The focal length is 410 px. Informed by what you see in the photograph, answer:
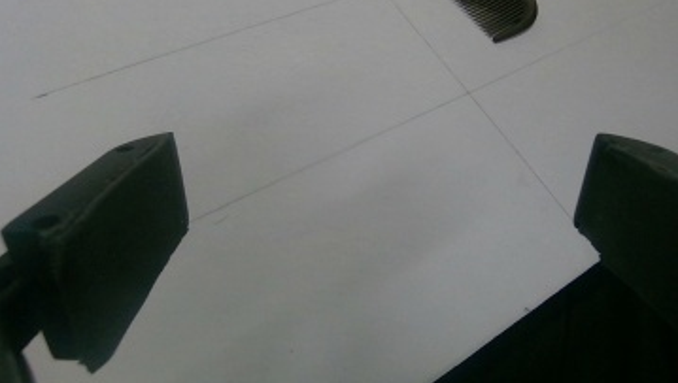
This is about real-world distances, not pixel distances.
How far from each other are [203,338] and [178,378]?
0.051 ft

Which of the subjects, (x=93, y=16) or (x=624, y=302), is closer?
(x=624, y=302)

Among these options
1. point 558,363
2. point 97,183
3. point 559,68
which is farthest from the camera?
point 559,68

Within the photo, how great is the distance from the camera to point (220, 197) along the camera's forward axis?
0.602 feet

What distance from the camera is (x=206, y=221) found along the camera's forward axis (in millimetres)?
178

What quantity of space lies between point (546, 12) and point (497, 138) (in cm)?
11.2

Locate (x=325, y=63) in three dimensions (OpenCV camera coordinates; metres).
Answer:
(-0.007, -0.070, 0.222)

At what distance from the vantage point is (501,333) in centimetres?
17.0

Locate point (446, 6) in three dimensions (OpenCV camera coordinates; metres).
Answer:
(0.067, -0.116, 0.251)

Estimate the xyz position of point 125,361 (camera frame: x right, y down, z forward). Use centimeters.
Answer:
(-7.8, 6.2, 15.2)

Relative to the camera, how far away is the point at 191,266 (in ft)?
0.556

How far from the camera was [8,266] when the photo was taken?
58mm

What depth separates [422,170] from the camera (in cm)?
20.0

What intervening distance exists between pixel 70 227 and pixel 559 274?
0.626ft

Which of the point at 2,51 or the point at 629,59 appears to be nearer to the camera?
the point at 2,51

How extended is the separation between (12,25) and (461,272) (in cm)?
25.3

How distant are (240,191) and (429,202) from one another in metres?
0.088

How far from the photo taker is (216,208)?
0.594ft

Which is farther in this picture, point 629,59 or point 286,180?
point 629,59

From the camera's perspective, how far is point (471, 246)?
186mm

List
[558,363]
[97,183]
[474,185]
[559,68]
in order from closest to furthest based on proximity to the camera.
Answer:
1. [97,183]
2. [558,363]
3. [474,185]
4. [559,68]

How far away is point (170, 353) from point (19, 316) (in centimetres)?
10.8

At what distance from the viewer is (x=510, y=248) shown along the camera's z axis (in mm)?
187
